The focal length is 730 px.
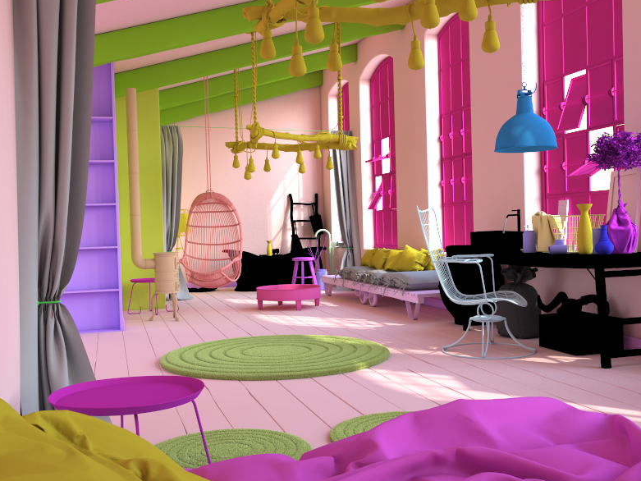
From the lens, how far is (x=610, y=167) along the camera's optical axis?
555cm

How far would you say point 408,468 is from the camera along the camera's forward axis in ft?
6.31

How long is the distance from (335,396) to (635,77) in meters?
3.54

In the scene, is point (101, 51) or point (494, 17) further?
point (494, 17)

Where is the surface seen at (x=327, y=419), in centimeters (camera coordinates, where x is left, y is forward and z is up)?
(-4, 406, -100)

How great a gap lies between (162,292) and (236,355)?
311 centimetres

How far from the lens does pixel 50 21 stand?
345 cm

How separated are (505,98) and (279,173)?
6899 mm

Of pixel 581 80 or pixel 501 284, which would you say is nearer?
pixel 581 80

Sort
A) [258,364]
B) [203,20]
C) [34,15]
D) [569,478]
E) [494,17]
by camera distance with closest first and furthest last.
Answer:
[569,478] → [34,15] → [258,364] → [203,20] → [494,17]

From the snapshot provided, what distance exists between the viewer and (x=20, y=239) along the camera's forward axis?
334 centimetres

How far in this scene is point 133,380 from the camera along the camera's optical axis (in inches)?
124

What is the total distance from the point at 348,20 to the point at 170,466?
378 centimetres

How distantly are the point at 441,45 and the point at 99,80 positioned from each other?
4.40 meters

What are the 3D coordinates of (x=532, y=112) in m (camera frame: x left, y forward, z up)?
(-1.79, 6.18, 1.08)

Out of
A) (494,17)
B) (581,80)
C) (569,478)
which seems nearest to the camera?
(569,478)

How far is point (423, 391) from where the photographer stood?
4.70m

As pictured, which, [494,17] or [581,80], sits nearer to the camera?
[581,80]

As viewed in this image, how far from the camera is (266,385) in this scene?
500 cm

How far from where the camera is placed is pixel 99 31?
23.2 feet

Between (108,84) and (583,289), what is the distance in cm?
545

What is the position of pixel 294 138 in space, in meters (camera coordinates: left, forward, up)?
(0.33, 9.19, 1.29)

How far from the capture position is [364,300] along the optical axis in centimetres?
1000
